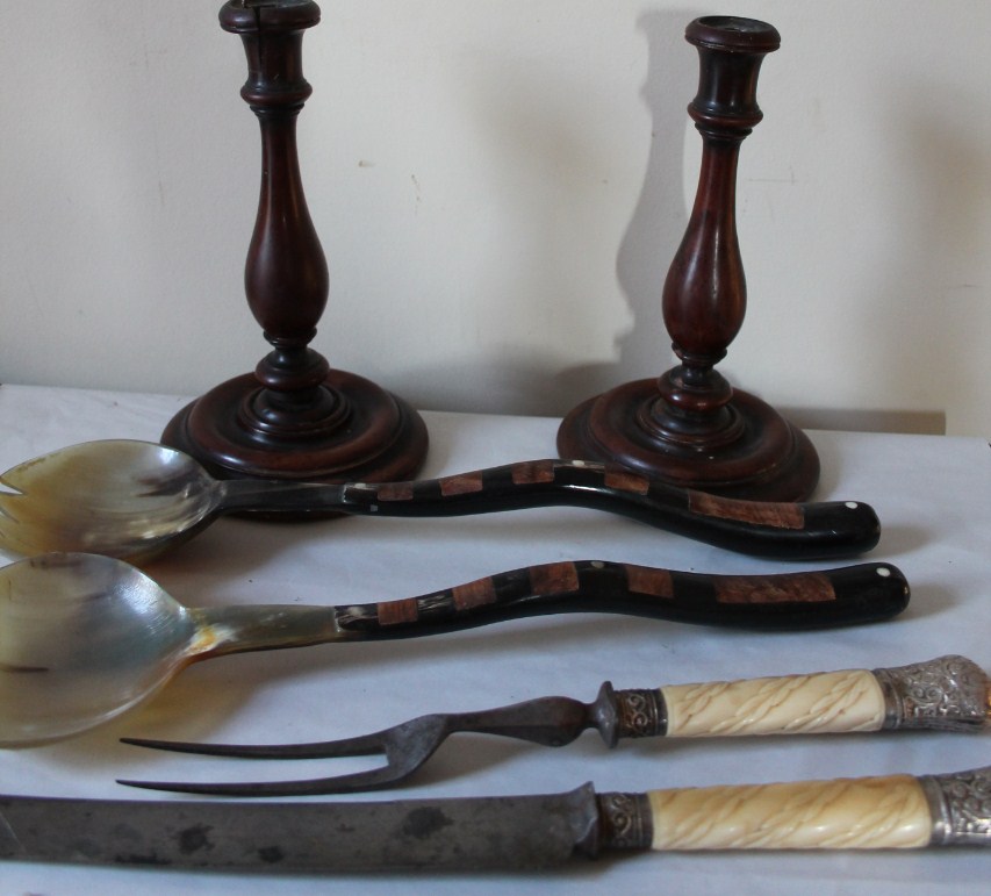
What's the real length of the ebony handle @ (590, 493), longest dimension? 0.245 meters.
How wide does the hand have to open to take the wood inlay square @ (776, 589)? 0.009 meters.
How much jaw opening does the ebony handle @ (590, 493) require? 0.016 meters.
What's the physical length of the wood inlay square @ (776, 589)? 0.042 meters.
